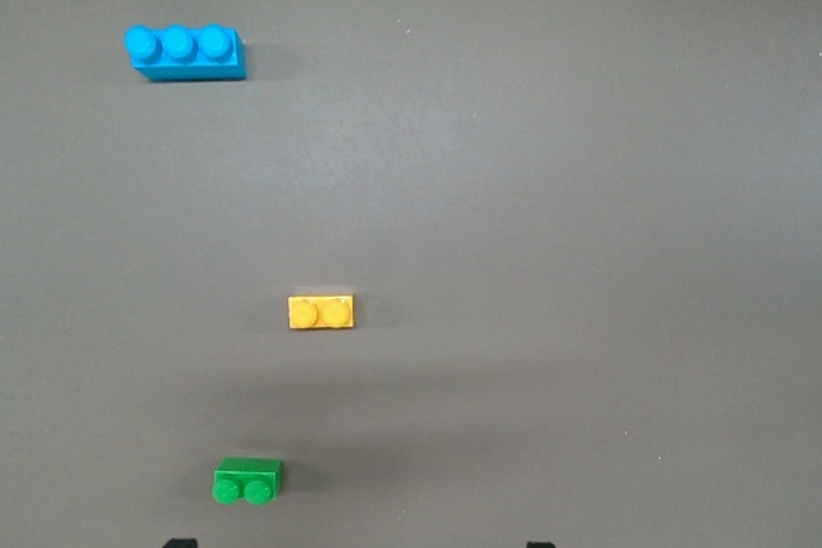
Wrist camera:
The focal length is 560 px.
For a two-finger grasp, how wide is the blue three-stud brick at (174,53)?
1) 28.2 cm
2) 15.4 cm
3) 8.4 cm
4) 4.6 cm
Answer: 4)
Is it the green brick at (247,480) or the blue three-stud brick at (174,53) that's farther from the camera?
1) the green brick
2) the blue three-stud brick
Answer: 1)
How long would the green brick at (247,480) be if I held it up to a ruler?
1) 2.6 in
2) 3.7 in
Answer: 1)
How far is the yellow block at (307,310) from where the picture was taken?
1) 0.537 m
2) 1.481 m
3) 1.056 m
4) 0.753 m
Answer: 1)
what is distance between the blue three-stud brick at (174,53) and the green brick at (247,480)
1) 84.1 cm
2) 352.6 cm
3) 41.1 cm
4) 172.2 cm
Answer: 3)
